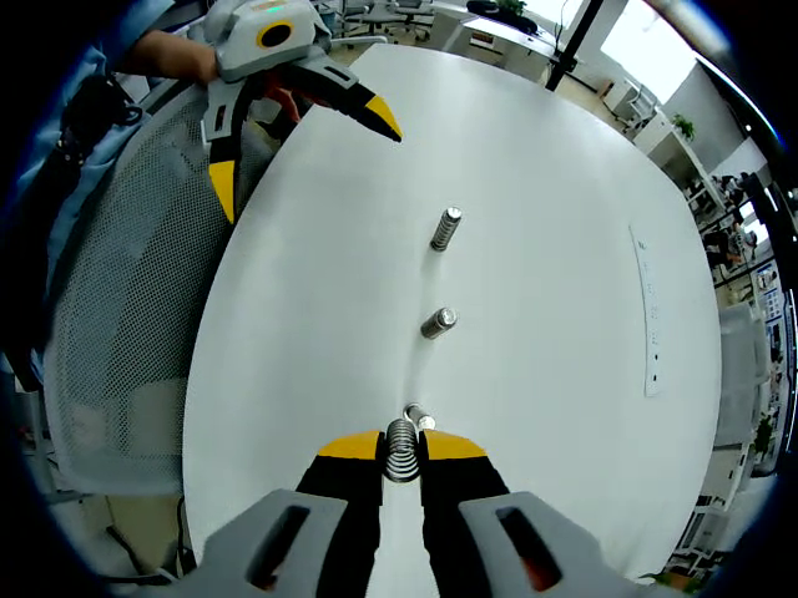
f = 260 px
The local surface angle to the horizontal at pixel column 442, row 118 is 0 degrees.
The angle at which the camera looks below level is 72 degrees.
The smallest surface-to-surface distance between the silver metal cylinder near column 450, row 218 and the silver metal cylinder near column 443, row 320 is 2.9 in.
